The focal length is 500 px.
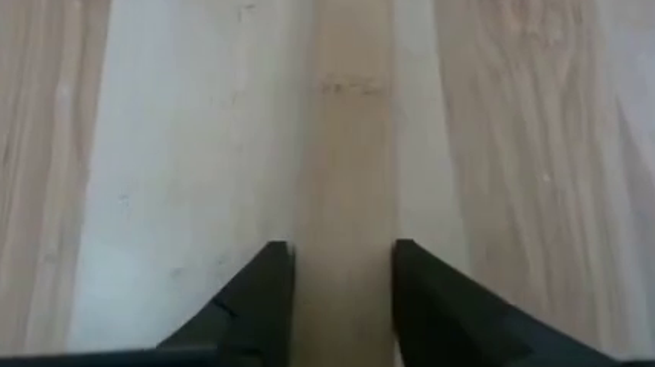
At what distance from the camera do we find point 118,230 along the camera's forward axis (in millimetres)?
106

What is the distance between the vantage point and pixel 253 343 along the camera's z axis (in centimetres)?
6.3

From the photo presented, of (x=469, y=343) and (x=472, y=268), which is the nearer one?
(x=469, y=343)

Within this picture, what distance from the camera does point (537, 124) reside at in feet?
0.375

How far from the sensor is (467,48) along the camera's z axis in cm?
11.9

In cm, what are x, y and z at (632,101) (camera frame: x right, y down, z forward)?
(7.0, -1.9, 11.6)

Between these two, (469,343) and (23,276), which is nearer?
(469,343)

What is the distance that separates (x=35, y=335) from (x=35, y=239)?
0.067 ft

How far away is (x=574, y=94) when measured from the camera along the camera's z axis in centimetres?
11.6

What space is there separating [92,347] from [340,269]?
0.053 metres

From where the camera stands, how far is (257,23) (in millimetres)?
120

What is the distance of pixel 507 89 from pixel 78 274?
10.4 cm

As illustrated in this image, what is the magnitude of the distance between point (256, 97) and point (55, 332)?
0.066 m

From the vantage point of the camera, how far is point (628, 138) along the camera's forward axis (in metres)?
0.114

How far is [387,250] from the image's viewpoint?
0.106 m

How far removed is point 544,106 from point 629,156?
0.022 meters

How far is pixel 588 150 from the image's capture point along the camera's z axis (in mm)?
113

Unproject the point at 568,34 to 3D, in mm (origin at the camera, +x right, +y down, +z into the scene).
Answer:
(58, -36, 120)

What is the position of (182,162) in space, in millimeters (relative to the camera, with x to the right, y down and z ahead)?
(-33, -5, 111)

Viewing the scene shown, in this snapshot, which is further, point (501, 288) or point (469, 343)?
point (501, 288)

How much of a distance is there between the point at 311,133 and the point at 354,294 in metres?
0.037
